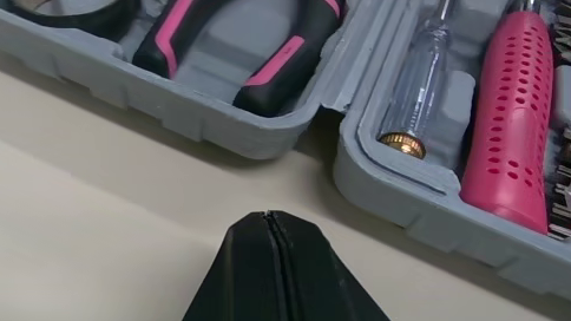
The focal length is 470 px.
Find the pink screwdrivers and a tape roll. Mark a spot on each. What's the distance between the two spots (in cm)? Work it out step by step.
Pink screwdrivers: pixel (510, 100), depth ≈ 13.8 cm
Tape roll: pixel (76, 15), depth ≈ 14.2 cm
Difference in the image plane ≈ 13.4 cm
Depth difference = 14.2 - 13.8 = 0.4 cm
Total distance = √(difference in the image plane² + depth difference²) = √(13.4² + 0.4²) = 13.4 cm
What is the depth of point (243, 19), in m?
0.157
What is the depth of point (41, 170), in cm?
12.5
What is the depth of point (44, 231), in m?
0.116
